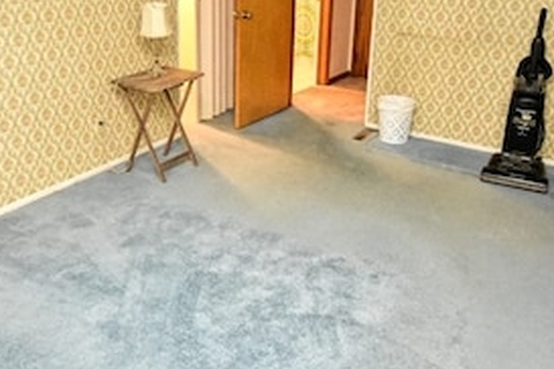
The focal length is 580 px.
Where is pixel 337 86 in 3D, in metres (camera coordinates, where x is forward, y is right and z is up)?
(6.35, 0.66, 1.11)

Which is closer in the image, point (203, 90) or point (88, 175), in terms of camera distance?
point (88, 175)

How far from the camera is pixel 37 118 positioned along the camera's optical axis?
338 centimetres

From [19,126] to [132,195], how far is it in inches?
31.1

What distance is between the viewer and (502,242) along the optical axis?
3.28 meters

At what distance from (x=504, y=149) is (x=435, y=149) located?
1.73 ft

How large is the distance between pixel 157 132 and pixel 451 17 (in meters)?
2.41

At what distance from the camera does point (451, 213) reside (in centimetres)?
357

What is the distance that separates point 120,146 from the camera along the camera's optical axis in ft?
13.3

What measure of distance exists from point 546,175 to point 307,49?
3408 millimetres

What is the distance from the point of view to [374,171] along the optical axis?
4144 millimetres

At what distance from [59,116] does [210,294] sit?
1599 mm

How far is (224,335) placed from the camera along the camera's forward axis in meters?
2.46

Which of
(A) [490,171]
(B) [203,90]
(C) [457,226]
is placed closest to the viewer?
(C) [457,226]

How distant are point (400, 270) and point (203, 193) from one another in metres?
1.33

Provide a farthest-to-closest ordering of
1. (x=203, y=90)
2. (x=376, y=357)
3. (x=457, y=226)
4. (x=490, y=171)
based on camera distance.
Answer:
(x=203, y=90) → (x=490, y=171) → (x=457, y=226) → (x=376, y=357)

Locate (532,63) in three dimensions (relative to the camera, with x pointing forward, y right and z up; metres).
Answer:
(3.94, 1.72, 0.83)

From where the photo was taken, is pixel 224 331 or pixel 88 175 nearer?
pixel 224 331

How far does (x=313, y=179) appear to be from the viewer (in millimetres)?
3970

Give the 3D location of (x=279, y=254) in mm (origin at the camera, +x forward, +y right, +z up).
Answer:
(3060, 2, -339)

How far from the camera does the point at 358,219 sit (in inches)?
136

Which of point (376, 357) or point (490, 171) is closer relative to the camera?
point (376, 357)

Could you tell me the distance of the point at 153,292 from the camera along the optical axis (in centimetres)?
270
